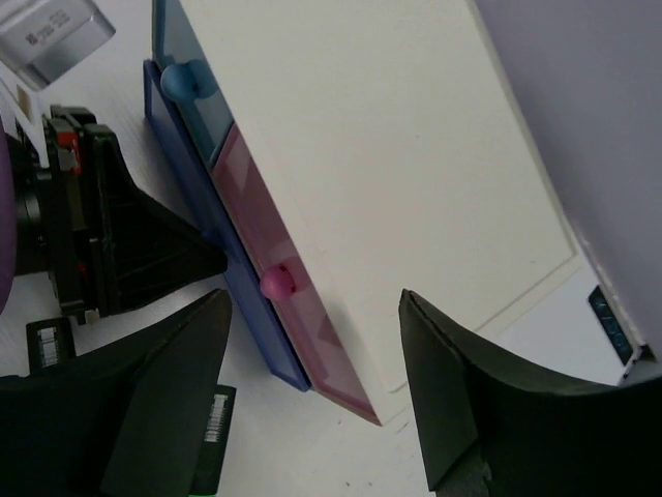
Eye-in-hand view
Q: Find the real distance, not the image one, between the grey silvery block at (x=51, y=36) and the spot at pixel (x=252, y=113). [centimeters] Digits only.
A: 7.9
Q: depth from camera for the pink knob at (x=276, y=282)
[centimeters] Digits only.
A: 20.9
Q: What's the range from the camera to the grey silvery block at (x=51, y=36)? [centimeters] Digits only.
A: 15.3
Q: Which is at a greater distance from the camera, the spot at pixel (x=51, y=302) or the spot at pixel (x=460, y=363)?
A: spot at pixel (x=51, y=302)
Q: Please estimate how far the pink knob at (x=276, y=282) lies from the spot at pixel (x=226, y=20). [centimeters] Digits only.
A: 12.2
Q: What depth would a depth sensor at the camera report for the spot at pixel (x=605, y=293)? [centimeters] Digits only.
A: 53.5
